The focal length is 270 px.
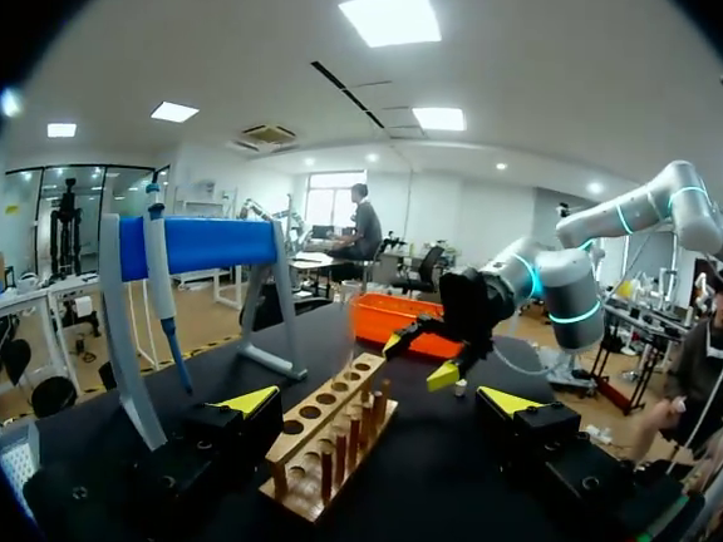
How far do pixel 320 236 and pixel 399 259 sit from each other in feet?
7.636

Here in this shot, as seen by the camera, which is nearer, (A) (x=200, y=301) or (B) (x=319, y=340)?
(B) (x=319, y=340)

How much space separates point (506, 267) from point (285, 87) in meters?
3.065

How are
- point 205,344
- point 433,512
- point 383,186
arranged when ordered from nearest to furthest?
point 433,512, point 205,344, point 383,186

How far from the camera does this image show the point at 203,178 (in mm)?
4038

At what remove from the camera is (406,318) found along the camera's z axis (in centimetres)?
59.2

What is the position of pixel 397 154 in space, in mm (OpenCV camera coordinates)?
(604, -2068, 4382)

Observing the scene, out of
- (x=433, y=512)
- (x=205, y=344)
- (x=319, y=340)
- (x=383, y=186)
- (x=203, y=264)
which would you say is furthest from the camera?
(x=383, y=186)

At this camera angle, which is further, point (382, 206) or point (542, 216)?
point (382, 206)

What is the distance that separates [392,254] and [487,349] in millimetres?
3823

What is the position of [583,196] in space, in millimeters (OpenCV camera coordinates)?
(4335, -1624, 3790)

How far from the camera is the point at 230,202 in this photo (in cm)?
453.3

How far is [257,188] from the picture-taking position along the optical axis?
16.617ft

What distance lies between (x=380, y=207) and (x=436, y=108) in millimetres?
2918

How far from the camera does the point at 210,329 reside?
234.9 cm

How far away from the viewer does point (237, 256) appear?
13.74 inches

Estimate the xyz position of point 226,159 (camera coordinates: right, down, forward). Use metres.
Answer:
(-2.605, -2.182, 4.357)

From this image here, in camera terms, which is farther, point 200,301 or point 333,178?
point 333,178

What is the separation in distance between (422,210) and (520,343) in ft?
15.419

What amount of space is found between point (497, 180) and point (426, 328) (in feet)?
17.079

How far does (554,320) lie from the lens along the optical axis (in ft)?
1.168

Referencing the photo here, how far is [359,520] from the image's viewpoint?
0.173 m

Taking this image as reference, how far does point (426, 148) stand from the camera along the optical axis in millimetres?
3903
